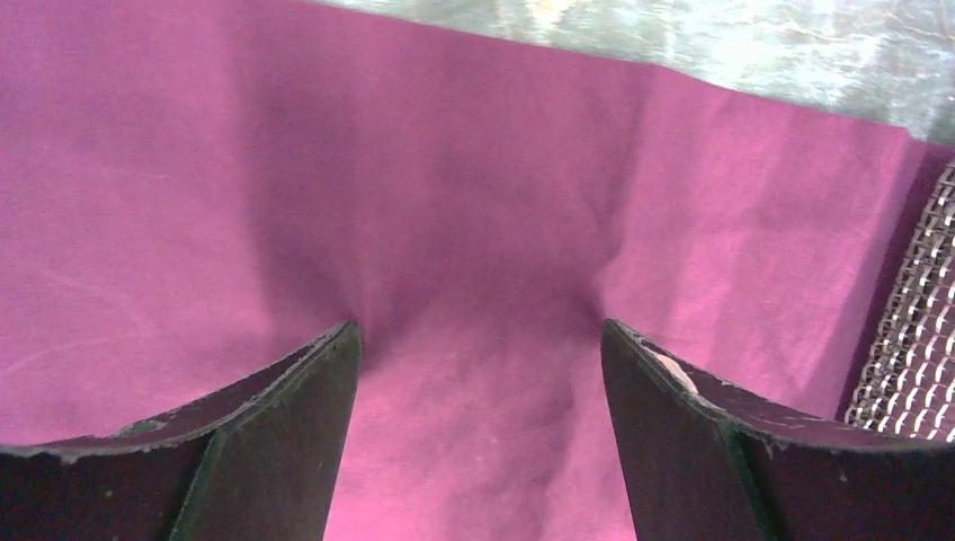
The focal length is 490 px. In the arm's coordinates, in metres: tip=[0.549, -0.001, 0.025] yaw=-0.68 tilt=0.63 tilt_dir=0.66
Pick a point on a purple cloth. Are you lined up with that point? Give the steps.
Purple cloth: pixel (289, 166)
Going straight down, the gripper lands at: (474, 322)
Error right in the picture ≈ -0.051 m
Error up in the picture ≈ 0.050 m
Picture right, in the arm's axes = (cos(yaw), sin(yaw)) = (cos(-0.68), sin(-0.68)) = (0.778, -0.629)
Picture up, in the arm's axes = (-sin(yaw), cos(yaw)) = (0.629, 0.778)
Move = error right * picture right + error up * picture up = -0.051 * (0.778, -0.629) + 0.050 * (0.629, 0.778) = (-0.008, 0.071) m
Goal = tip + move = (0.549, -0.001) + (-0.008, 0.071) = (0.541, 0.070) m
Length of the move = sqrt((-0.008)^2 + 0.071^2) = 0.071 m
Lined up (within 0.02 m)? 0.071 >= 0.02, so no
